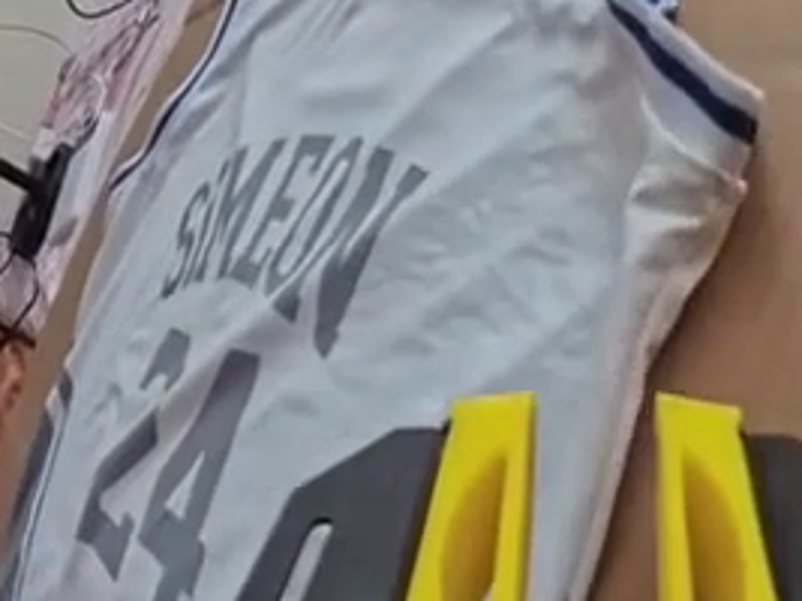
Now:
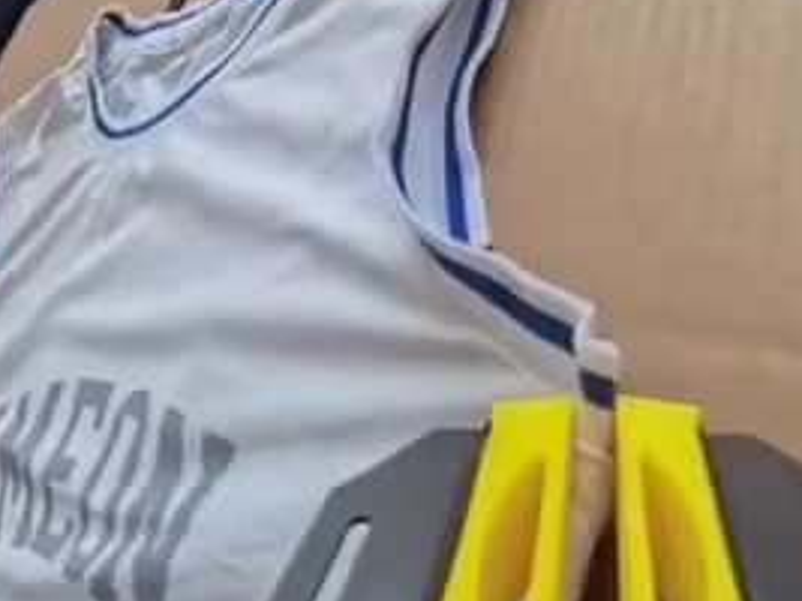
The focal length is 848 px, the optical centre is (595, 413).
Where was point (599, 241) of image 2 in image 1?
[745, 2]
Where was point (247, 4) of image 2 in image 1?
out of view
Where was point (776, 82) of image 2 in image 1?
out of view
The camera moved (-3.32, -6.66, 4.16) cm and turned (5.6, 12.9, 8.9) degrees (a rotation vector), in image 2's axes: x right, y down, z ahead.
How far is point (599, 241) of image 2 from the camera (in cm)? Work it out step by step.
Same point in image 1: (745, 2)
Lens distortion: too large to triangulate
Estimated depth: about 24.8 cm
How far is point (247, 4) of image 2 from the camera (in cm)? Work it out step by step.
Same point in image 1: out of view, so can't triangulate
Estimated depth: about 42.5 cm
